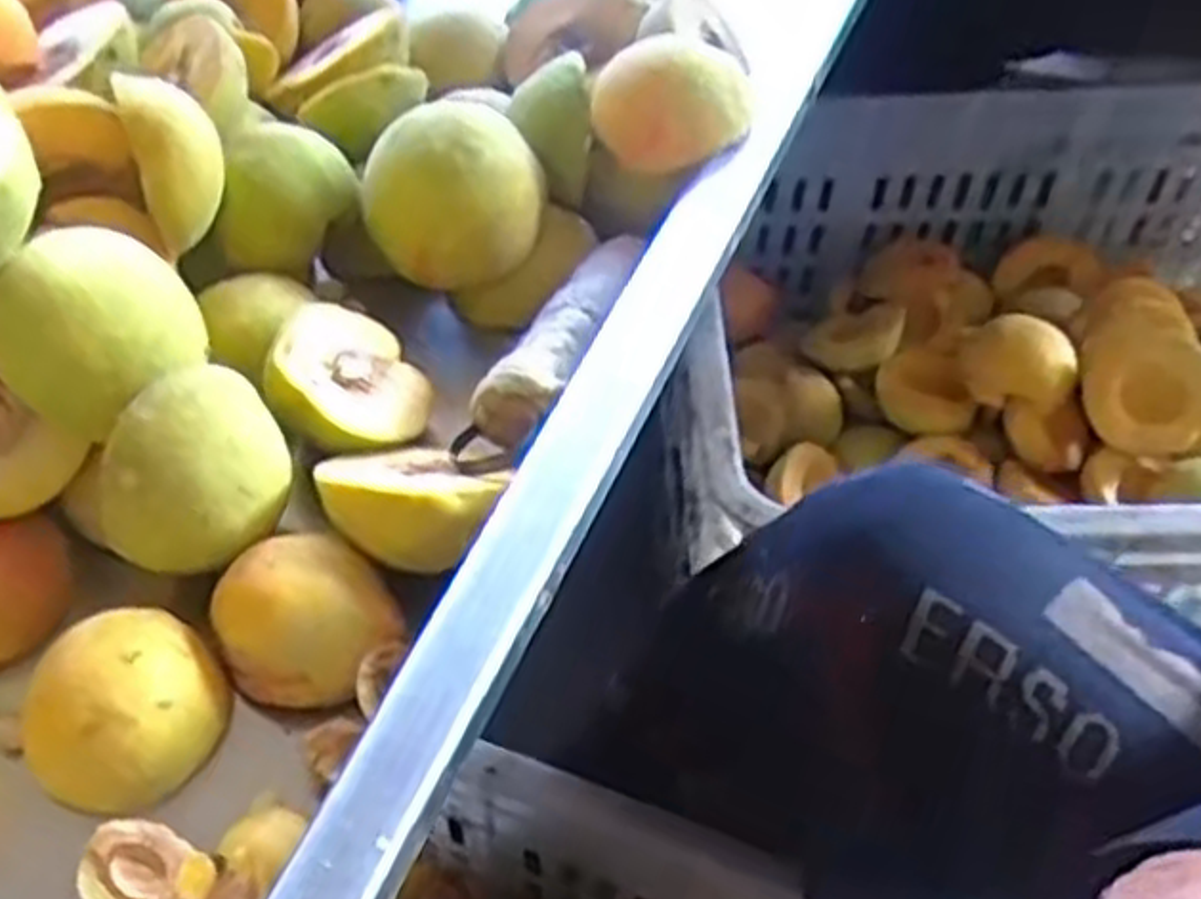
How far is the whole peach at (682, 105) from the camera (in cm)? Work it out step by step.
Edges: (589, 105), (754, 105)
Physical size ~ 5.9 cm
Size in pixels = 754 - 589 = 165 px
Focal length ~ 1200 px
Distance = focal length * physical size / size in pixels = 1200 * 5.9 / 165 = 42.9 cm
